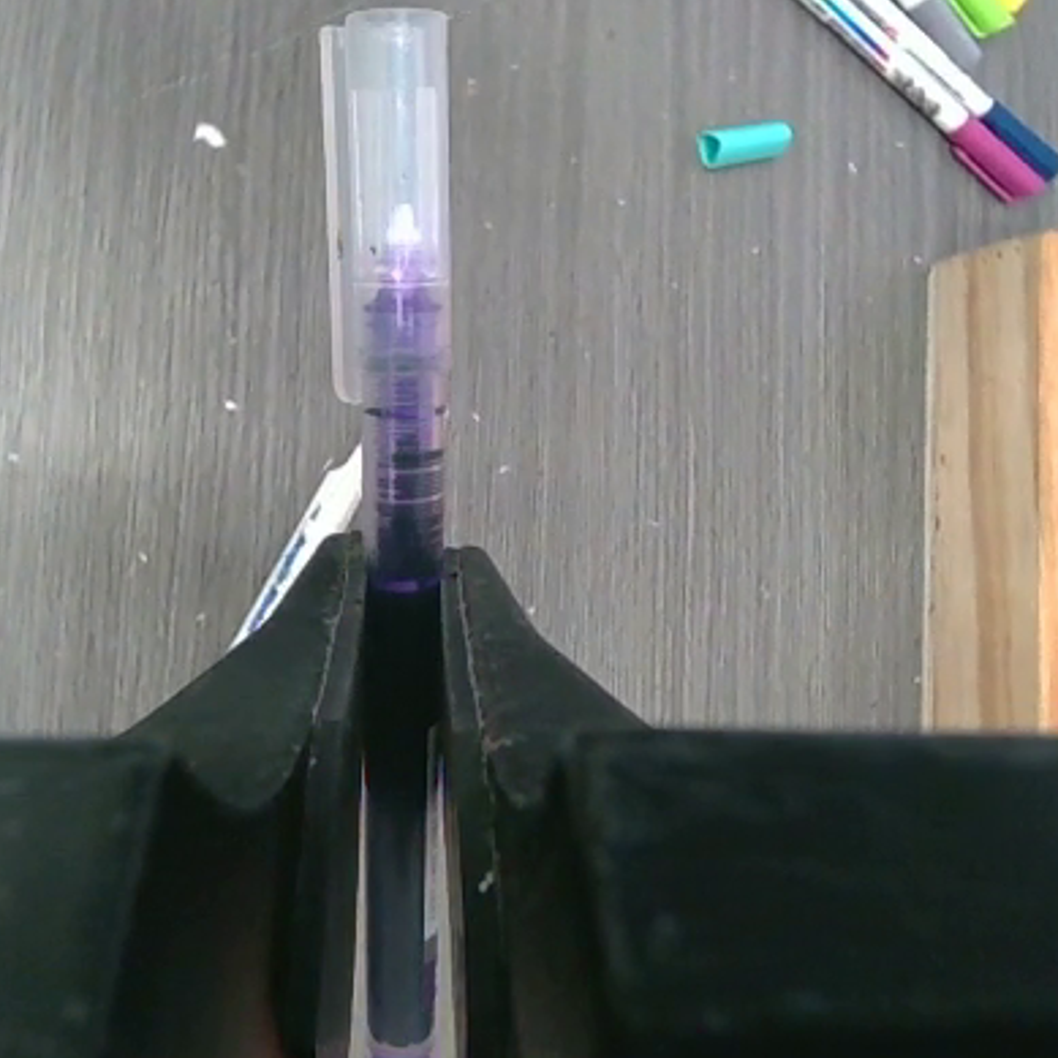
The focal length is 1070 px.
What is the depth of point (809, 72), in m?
0.38
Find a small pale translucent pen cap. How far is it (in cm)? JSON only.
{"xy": [384, 58], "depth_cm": 11.5}
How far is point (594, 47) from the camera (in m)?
0.36
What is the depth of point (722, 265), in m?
0.36
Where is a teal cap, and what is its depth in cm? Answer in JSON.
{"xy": [741, 145], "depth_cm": 35.9}
